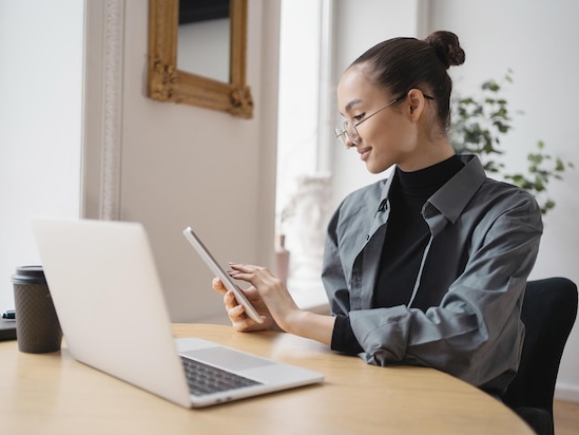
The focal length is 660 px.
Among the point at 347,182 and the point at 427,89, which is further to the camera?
the point at 347,182

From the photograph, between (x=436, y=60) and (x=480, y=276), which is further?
(x=436, y=60)

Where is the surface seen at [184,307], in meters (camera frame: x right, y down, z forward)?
(-0.38, 0.33, 2.38)

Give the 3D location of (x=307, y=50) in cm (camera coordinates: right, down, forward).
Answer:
(10, -95, 376)

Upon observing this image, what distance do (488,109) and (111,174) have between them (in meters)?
2.44

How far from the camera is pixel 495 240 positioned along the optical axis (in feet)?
4.10

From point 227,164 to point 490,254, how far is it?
1.49 m

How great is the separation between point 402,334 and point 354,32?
3.02 m

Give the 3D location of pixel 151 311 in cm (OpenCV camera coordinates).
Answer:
(-17, 12, 81)

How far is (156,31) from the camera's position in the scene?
2.17 metres

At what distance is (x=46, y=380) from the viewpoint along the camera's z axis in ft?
3.18

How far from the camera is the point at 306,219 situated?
355cm

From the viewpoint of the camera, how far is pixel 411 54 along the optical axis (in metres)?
1.49

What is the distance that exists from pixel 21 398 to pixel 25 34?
1.49 metres

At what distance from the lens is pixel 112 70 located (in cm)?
203

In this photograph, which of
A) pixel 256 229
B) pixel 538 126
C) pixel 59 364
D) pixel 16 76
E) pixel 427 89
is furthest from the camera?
pixel 538 126

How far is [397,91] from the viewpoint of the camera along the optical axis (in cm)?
146

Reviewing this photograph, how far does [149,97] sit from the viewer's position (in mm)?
2172

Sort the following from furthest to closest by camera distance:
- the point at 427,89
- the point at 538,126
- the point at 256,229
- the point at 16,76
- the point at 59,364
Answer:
1. the point at 538,126
2. the point at 256,229
3. the point at 16,76
4. the point at 427,89
5. the point at 59,364

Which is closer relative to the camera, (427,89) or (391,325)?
(391,325)

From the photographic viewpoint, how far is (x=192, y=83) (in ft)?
7.65

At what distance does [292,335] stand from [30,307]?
1.71 ft

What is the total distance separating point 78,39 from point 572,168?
259cm
